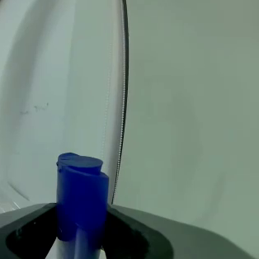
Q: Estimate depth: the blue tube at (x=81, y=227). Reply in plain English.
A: The blue tube at (x=81, y=227) sits about 6.1 cm away.
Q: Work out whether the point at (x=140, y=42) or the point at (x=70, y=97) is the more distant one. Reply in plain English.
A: the point at (x=140, y=42)
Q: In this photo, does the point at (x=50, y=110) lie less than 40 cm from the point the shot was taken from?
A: yes
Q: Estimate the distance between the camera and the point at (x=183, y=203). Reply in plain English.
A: It's 24.7 cm away.
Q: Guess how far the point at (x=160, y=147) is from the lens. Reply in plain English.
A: About 27.1 cm from the camera.
